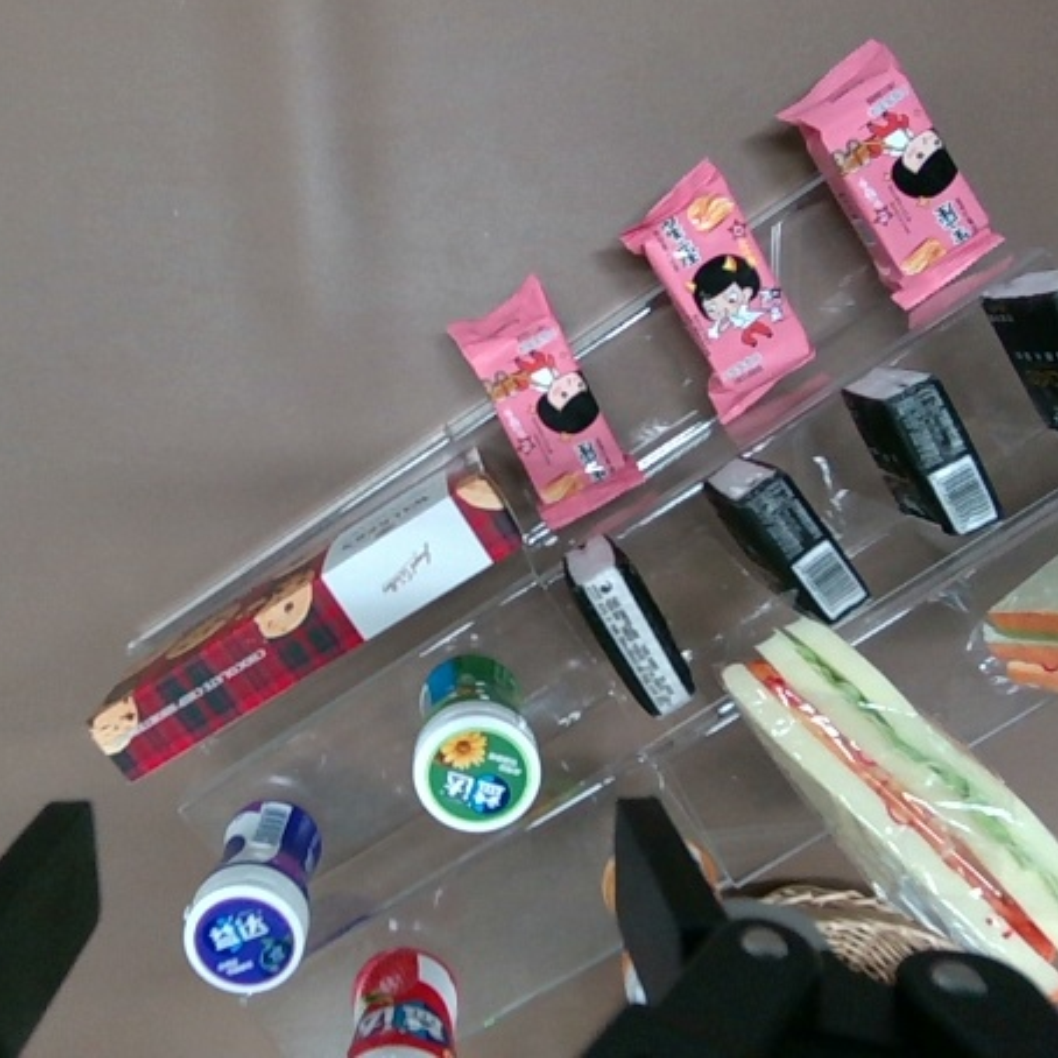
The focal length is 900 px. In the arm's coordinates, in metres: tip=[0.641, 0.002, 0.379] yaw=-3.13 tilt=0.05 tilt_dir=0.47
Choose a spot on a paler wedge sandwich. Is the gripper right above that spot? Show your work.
Paler wedge sandwich: pixel (914, 791)
Going straight down, the gripper lands at: (430, 524)
Error right in the picture ≈ 0.186 m
Error up in the picture ≈ -0.088 m
Picture right, in the arm's axes = (cos(yaw), sin(yaw)) = (cos(-3.13), sin(-3.13)) = (-1.000, -0.012)
Picture up, in the arm's axes = (-sin(yaw), cos(yaw)) = (0.012, -1.000)
Move = error right × picture right + error up × picture up = 0.186 × (-1.000, -0.012) + (-0.088) × (0.012, -1.000) = (-0.187, 0.086) m
New position = tip + move = (0.641, 0.002) + (-0.187, 0.086) = (0.454, 0.088) m
Distance to move = √((-0.187)² + 0.086²) = 0.206 m
Lined up (within 0.02 m)? 0.206 ≥ 0.02, so no
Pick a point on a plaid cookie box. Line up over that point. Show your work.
Plaid cookie box: pixel (308, 653)
Going straight down, the gripper lands at: (430, 524)
Error right in the picture ≈ -0.061 m
Error up in the picture ≈ -0.064 m
Picture right, in the arm's axes = (cos(yaw), sin(yaw)) = (cos(-3.13), sin(-3.13)) = (-1.000, -0.012)
Picture up, in the arm's axes = (-sin(yaw), cos(yaw)) = (0.012, -1.000)
Move = error right × picture right + error up × picture up = -0.061 × (-1.000, -0.012) + (-0.064) × (0.012, -1.000) = (0.060, 0.065) m
New position = tip + move = (0.641, 0.002) + (0.060, 0.065) = (0.701, 0.067) m
Distance to move = √(0.060² + 0.065²) = 0.088 m
Lined up to begin with (within 0.02 m)? 0.088 ≥ 0.02, so no
